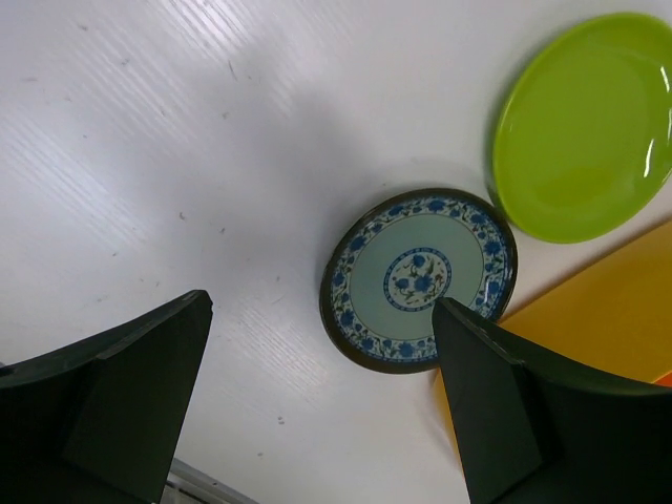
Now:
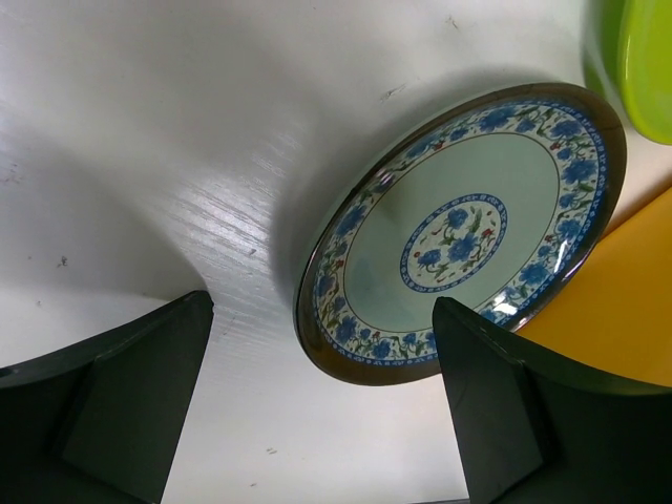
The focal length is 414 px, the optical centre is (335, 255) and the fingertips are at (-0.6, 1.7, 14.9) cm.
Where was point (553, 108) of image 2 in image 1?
[466, 205]
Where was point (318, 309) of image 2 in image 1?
[333, 293]
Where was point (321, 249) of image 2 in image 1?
[339, 252]
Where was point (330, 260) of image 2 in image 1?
[344, 264]
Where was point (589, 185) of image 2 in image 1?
[500, 258]
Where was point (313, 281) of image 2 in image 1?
[332, 272]
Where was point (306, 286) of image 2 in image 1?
[328, 273]
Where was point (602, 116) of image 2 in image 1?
[494, 214]
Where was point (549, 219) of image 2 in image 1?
[480, 279]
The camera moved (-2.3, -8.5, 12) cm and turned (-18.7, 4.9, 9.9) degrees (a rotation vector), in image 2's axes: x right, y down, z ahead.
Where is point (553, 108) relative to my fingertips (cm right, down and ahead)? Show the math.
Match in image 1: (466, 205)
Lens distortion: small
Corrected for the turn = (466, 205) rotated by (18.7, -4.9, -9.9) degrees = (416, 39)
Disparity in x = 416 - 553 = -137 px
Pixels from centre = 416 - 335 = 81 px
Depth = (focal length * move right - pixels from centre * move ahead) / disparity = (414 * (-2.3) - 81 * 12) / (-137) = (-952.2 - 972) / (-137) = -1924.2 / (-137) = 14.0 cm
Right of the camera = (x - centre x) * depth / focal length = (553 - 335) * 14.0 / 414 = 7.4 cm
Down from the camera = (y - centre y) * depth / focal length = (108 - 255) * 14.0 / 414 = -5.0 cm
From the fingertips = (right, down, depth) - fingertips = (7.4, -5.0, 14.0) - (-0.6, 1.7, 14.9) = (8.0, -6.7, -0.9) cm
Between the fingers? no
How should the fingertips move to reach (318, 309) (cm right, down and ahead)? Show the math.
Match in image 1: (333, 293)
Lens distortion: small
Corrected for the turn = (333, 293) rotated by (18.7, -4.9, -9.9) degrees = (292, 159)
Disparity in y = 159 - 309 = -150 px
Pixels from centre = 159 - 255 = -96 px
Depth = (focal length * move down - pixels from centre * move ahead) / disparity = (414 * (-8.5) - (-96) * 12) / (-150) = (-3519 - (-1152)) / (-150) = -2367 / (-150) = 15.8 cm
Right of the camera = (x - centre x) * depth / focal length = (318 - 335) * 15.8 / 414 = -0.6 cm
Down from the camera = (y - centre y) * depth / focal length = (309 - 255) * 15.8 / 414 = 2.1 cm
From the fingertips = (right, down, depth) - fingertips = (-0.6, 2.1, 15.8) - (-0.6, 1.7, 14.9) = (0.0, 0.4, 0.9) cm
Between the fingers? yes
